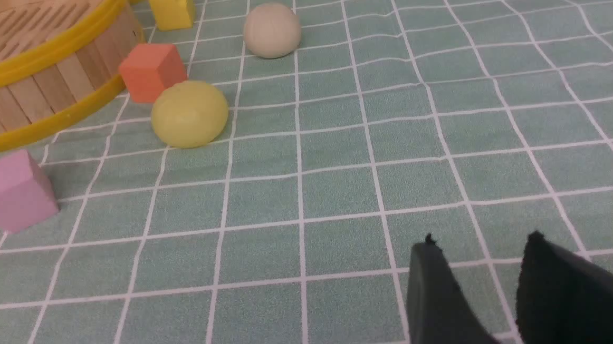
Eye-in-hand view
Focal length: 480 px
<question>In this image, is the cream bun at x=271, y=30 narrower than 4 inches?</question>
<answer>yes</answer>
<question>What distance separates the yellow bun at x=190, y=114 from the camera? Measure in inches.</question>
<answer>about 13.0 inches</answer>
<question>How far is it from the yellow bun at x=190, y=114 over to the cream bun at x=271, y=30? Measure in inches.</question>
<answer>about 4.5 inches</answer>
